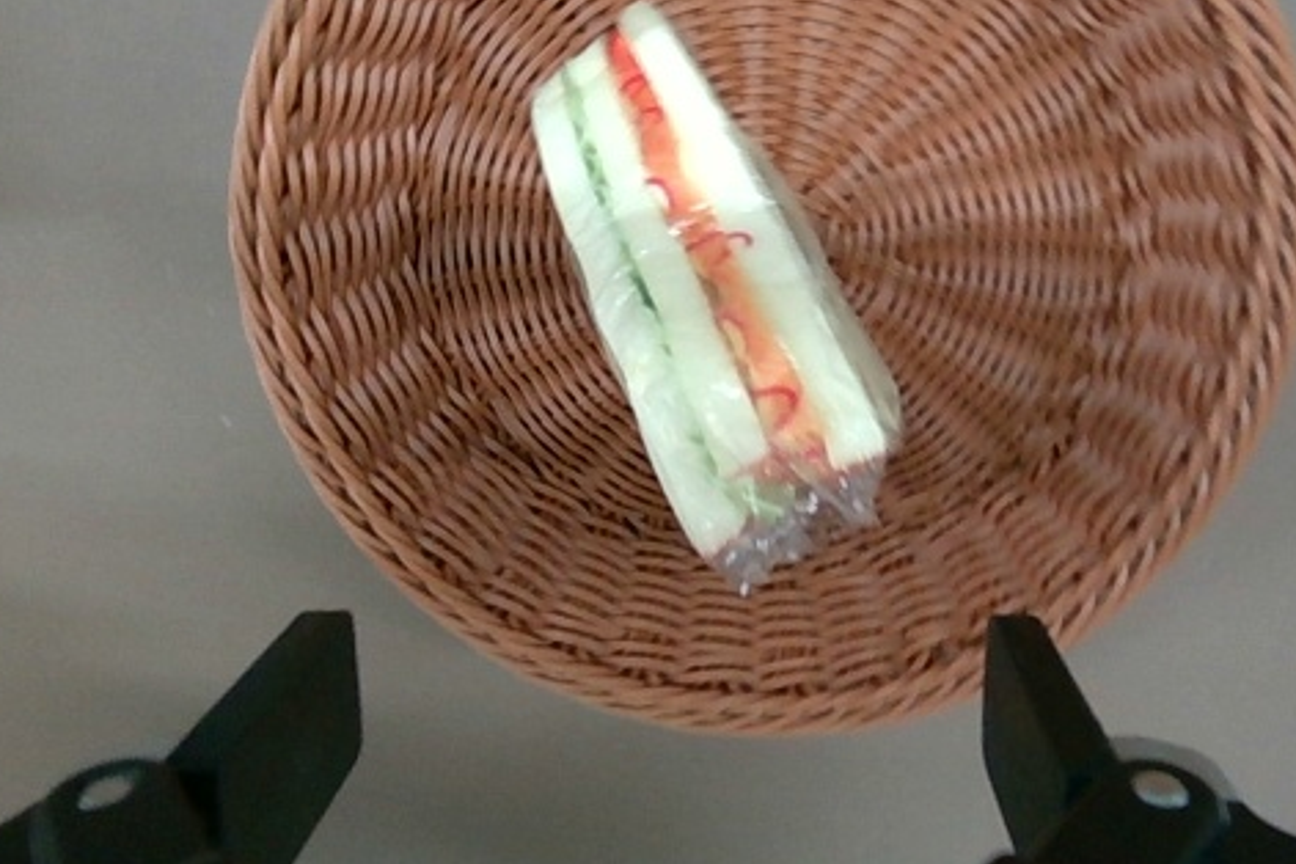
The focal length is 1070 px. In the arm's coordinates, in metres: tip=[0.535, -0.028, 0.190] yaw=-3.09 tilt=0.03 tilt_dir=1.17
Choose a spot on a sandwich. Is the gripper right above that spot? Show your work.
Sandwich: pixel (708, 290)
Going straight down, the gripper lands at: (703, 476)
Gap right in the image ≈ 0.000 m
Gap up in the image ≈ 0.035 m
Image right, in the arm's axes = (cos(yaw), sin(yaw)) = (cos(-3.09), sin(-3.09)) = (-0.999, -0.052)
Image up, in the arm's axes = (-sin(yaw), cos(yaw)) = (0.052, -0.999)
Move = gap right × image right + gap up × image up = 0.000 × (-0.999, -0.052) + 0.035 × (0.052, -0.999) = (0.002, -0.035) m
Target = tip + move = (0.535, -0.028) + (0.002, -0.035) = (0.537, -0.063) m
Length of the move = √(0.002² + (-0.035)²) = 0.035 m
Lined up (within 0.02 m)? 0.035 ≥ 0.02, so no
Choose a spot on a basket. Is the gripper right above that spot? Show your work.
Basket: pixel (1085, 111)
Going straight down, the gripper lands at: (703, 476)
Gap right in the image ≈ 0.110 m
Gap up in the image ≈ 0.072 m
Image right, in the arm's axes = (cos(yaw), sin(yaw)) = (cos(-3.09), sin(-3.09)) = (-0.999, -0.052)
Image up, in the arm's axes = (-sin(yaw), cos(yaw)) = (0.052, -0.999)
Move = gap right × image right + gap up × image up = 0.110 × (-0.999, -0.052) + 0.072 × (0.052, -0.999) = (-0.106, -0.078) m
Target = tip + move = (0.535, -0.028) + (-0.106, -0.078) = (0.429, -0.106) m
Length of the move = √((-0.106)² + (-0.078)²) = 0.132 m
Lined up (within 0.02 m)? 0.132 ≥ 0.02, so no
